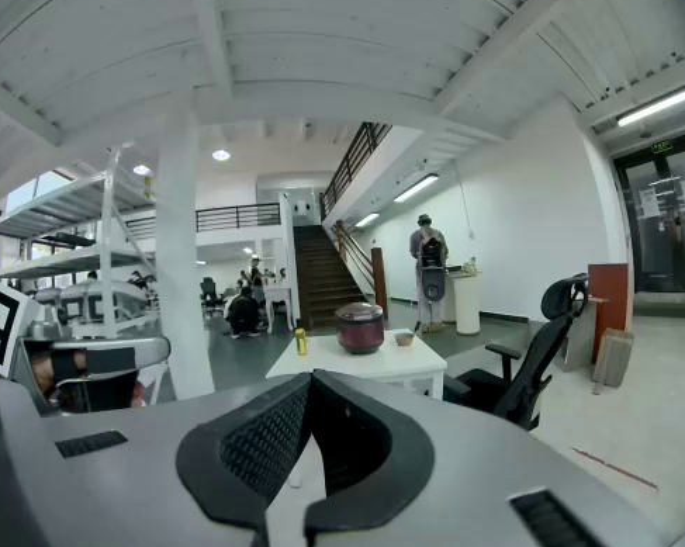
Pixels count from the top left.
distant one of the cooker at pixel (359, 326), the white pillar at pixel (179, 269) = white pillar
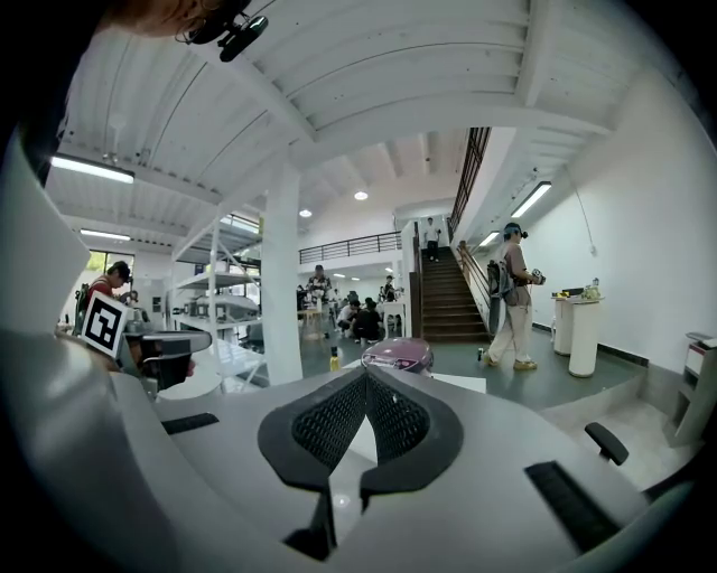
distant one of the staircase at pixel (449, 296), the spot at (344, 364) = staircase at pixel (449, 296)
